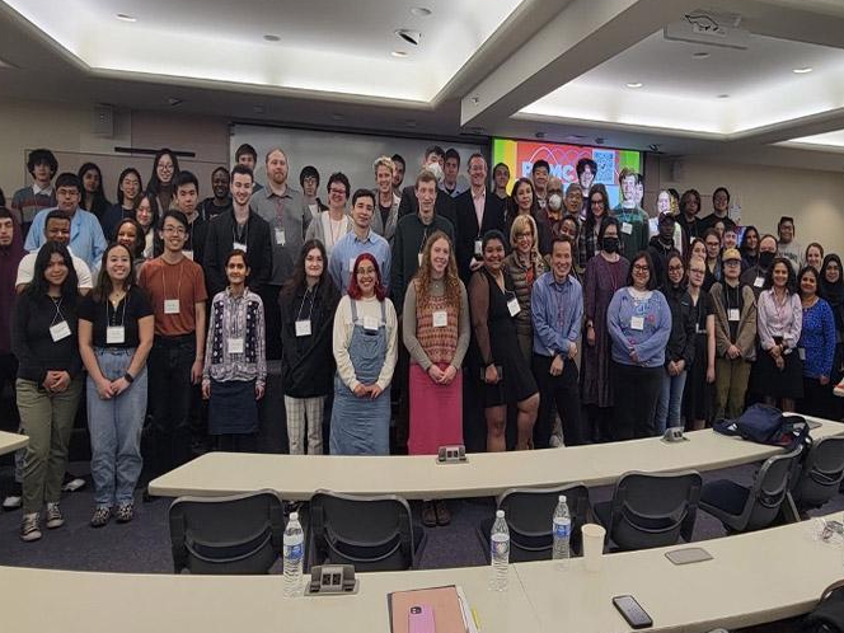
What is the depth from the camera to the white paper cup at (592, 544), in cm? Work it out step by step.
Opposite edges: (593, 523), (593, 571)
Actual size parallel to the image plane ≈ 15.6 cm
Size in pixels = 571 - 523 = 48 px
Focal length ≈ 510 px
Distance from the camera = focal length · actual size / size in pixels = 510 · 15.6 / 48 = 165.8 cm
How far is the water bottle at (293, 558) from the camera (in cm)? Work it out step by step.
Opposite edges: (295, 510), (294, 595)
Actual size parallel to the image plane ≈ 25.6 cm
Size in pixels = √((295 - 294)² + (595 - 510)²) = 85 px
Distance from the camera = focal length · actual size / size in pixels = 510 · 25.6 / 85 = 153.6 cm
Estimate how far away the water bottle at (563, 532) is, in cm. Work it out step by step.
Opposite edges: (563, 494), (560, 561)
Actual size parallel to the image plane ≈ 22.9 cm
Size in pixels = √((563 - 560)² + (561 - 494)²) = 67 px
Distance from the camera = focal length · actual size / size in pixels = 510 · 22.9 / 67 = 174.3 cm
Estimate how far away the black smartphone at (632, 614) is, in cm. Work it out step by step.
Opposite edges: (619, 595), (646, 628)
Actual size parallel to the image plane ≈ 12.1 cm
Size in pixels = √((646 - 619)² + (628 - 595)²) = 43 px
Distance from the camera = focal length · actual size / size in pixels = 510 · 12.1 / 43 = 143.5 cm
